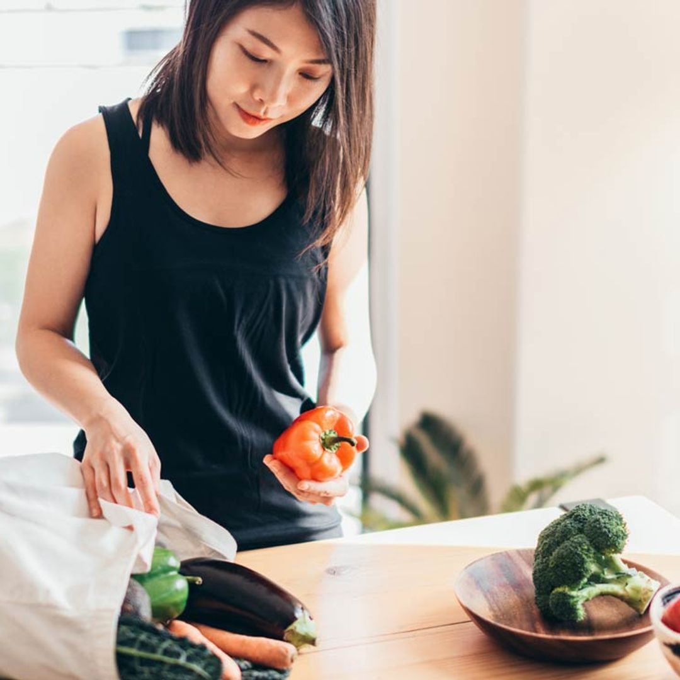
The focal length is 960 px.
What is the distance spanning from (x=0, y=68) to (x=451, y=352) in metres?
1.77

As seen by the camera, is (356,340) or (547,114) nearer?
(356,340)

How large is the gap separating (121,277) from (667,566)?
36.0 inches

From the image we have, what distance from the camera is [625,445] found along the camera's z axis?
3.06m

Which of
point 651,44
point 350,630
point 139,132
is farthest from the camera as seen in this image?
point 651,44

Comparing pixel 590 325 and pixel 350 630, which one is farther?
pixel 590 325

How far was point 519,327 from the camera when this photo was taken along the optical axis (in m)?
2.99

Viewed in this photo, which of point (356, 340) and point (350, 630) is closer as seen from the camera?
point (350, 630)

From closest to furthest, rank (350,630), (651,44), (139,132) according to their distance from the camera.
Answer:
(350,630), (139,132), (651,44)

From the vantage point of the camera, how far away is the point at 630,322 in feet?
9.76

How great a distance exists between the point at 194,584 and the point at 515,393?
2048 millimetres

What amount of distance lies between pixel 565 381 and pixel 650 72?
96 centimetres

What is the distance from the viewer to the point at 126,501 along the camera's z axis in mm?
1204

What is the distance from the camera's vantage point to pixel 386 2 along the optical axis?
3.09m

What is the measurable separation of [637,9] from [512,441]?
1364 millimetres

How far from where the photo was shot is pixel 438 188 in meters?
3.13

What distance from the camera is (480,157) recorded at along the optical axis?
3.09 metres

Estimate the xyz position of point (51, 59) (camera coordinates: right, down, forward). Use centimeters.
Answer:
(-95, -92, 315)

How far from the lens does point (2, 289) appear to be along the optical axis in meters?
3.38

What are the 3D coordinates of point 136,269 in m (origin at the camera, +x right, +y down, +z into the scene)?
(-0.31, -0.11, 1.47)

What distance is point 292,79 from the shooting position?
1.37 meters

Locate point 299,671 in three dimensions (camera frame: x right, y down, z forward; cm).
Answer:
(-5, 38, 108)

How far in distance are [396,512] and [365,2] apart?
2.37 meters
